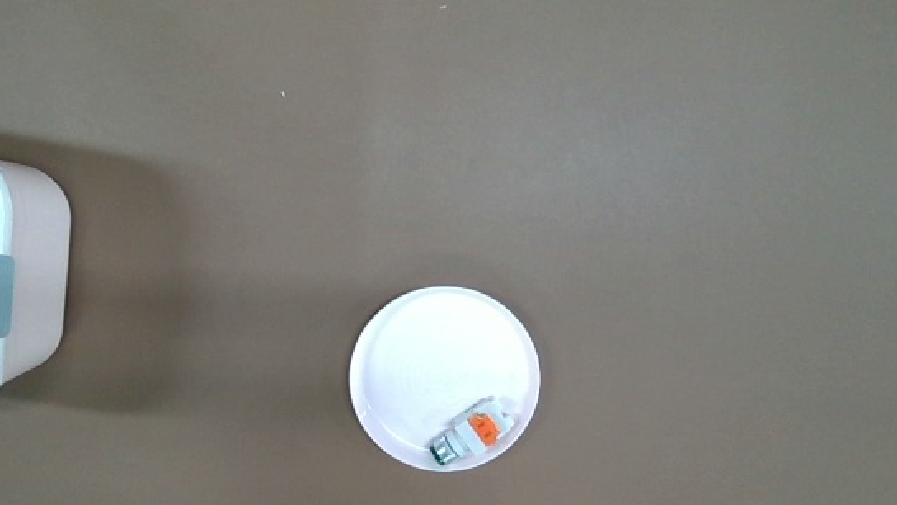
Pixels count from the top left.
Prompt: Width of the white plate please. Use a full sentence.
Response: The span of the white plate from edge to edge is 18.6 centimeters.

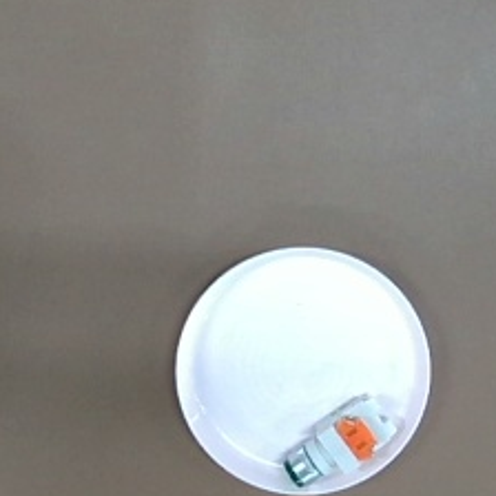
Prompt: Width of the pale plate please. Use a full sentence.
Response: The span of the pale plate from edge to edge is 18.6 centimeters.

